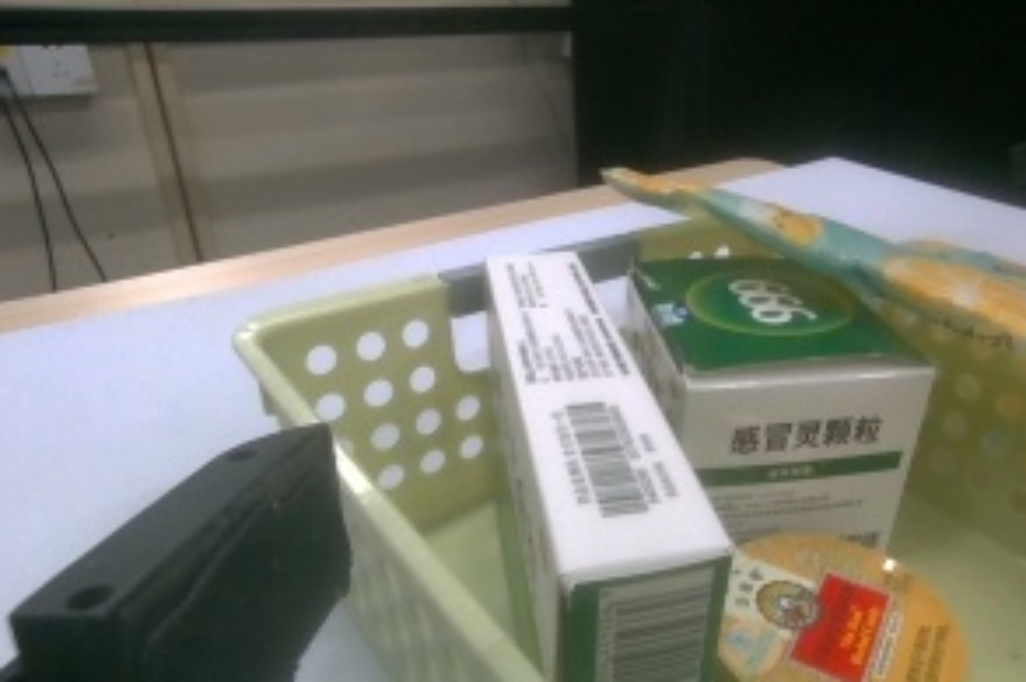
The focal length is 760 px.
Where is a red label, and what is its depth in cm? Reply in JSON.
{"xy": [831, 659], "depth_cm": 19.4}
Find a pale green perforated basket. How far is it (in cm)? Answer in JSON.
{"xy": [358, 354], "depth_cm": 22.8}
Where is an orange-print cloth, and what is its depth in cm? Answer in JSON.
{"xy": [1020, 323], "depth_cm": 20.4}
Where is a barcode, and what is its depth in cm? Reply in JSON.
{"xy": [611, 491], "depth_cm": 13.4}
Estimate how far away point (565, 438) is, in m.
0.148
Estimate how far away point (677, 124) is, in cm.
148.6
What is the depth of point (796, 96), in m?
1.192
